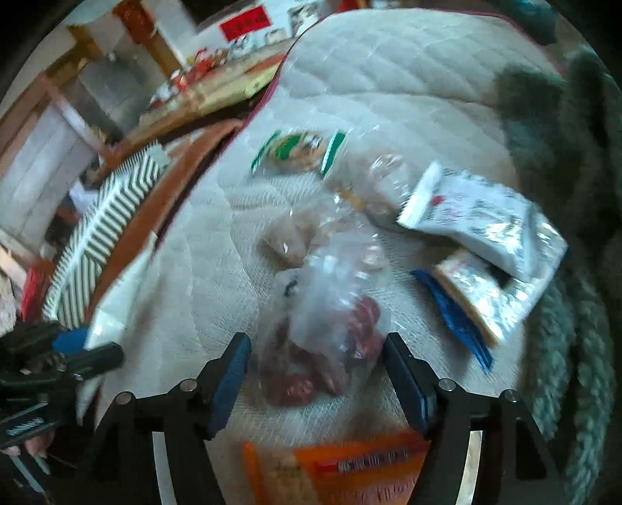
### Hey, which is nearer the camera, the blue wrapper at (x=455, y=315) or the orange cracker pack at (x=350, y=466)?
the orange cracker pack

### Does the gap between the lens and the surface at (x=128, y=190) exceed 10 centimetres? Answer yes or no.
yes

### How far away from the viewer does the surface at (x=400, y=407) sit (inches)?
4.3 inches

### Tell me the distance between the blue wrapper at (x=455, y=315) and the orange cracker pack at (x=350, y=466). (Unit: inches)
3.6 inches

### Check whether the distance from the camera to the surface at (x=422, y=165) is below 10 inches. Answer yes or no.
yes

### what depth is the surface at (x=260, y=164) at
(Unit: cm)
22.4 centimetres

